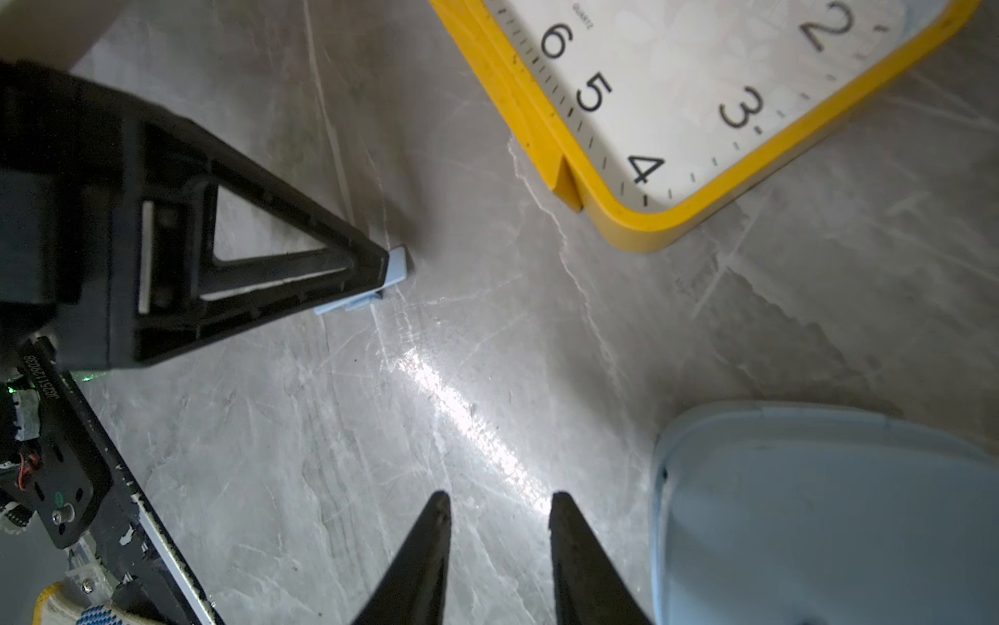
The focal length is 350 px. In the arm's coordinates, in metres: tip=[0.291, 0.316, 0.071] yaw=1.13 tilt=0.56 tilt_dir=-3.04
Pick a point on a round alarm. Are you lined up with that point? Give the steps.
Round alarm: pixel (677, 94)
Spot straight below the gripper: (542, 437)
Error right in the image ~ 0.048 m
Error up in the image ~ 0.113 m
Image right, in the arm's axes = (cos(yaw), sin(yaw)) = (cos(1.13), sin(1.13)) = (0.427, 0.904)
Image up, in the arm's axes = (-sin(yaw), cos(yaw)) = (-0.904, 0.427)
Move = error right * image right + error up * image up = 0.048 * (0.427, 0.904) + 0.113 * (-0.904, 0.427) = (-0.082, 0.092) m
Target = tip + move = (0.291, 0.316) + (-0.082, 0.092) = (0.209, 0.408) m
Distance to move = sqrt((-0.082)**2 + 0.092**2) = 0.123 m
Lined up (within 0.02 m)? 0.123 >= 0.02, so no
